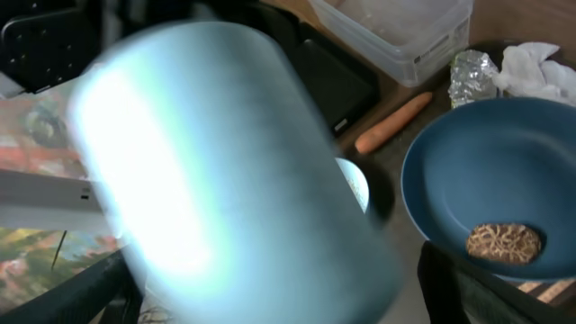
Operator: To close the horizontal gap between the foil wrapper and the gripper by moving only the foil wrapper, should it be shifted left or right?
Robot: left
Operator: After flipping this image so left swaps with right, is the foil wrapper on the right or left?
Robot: left
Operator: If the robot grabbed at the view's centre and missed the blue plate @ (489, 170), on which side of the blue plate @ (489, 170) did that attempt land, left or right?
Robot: left
